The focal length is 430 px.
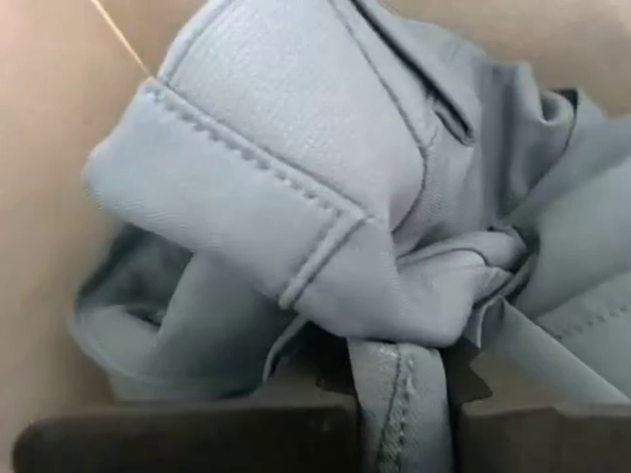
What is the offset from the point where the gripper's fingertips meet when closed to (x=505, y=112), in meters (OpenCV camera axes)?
(0.036, -0.053, 0.006)

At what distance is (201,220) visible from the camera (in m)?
0.068

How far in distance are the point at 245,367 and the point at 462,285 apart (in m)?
0.052

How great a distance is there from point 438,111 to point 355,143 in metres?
0.027

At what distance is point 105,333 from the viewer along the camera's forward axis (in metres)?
0.111

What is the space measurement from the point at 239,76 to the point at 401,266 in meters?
0.044

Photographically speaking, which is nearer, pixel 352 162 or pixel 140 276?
pixel 352 162

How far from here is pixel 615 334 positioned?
8.7 centimetres

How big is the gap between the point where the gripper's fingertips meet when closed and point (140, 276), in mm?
67

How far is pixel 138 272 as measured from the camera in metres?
0.122

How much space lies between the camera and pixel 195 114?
6.6 centimetres

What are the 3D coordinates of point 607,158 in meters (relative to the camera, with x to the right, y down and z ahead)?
(0.075, -0.020, 0.105)

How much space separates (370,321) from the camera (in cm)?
6.9

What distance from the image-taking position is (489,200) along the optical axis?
0.368 feet

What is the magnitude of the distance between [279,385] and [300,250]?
20 mm

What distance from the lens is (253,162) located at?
0.219 feet

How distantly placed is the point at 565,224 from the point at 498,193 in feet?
0.068

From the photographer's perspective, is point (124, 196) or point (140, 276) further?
point (140, 276)

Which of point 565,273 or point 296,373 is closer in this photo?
point 296,373

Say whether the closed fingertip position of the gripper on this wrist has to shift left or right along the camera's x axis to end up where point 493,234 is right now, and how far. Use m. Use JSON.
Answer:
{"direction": "right", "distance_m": 0.028}

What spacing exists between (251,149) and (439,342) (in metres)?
0.045

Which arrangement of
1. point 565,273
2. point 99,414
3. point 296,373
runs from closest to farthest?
point 99,414 → point 296,373 → point 565,273

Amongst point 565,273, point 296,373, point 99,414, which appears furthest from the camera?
point 565,273

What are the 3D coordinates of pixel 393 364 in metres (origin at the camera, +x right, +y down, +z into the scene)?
(0.012, 0.020, 0.065)

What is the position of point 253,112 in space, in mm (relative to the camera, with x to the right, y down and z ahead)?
(-10, -19, 67)

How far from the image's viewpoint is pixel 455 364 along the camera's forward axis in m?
0.068
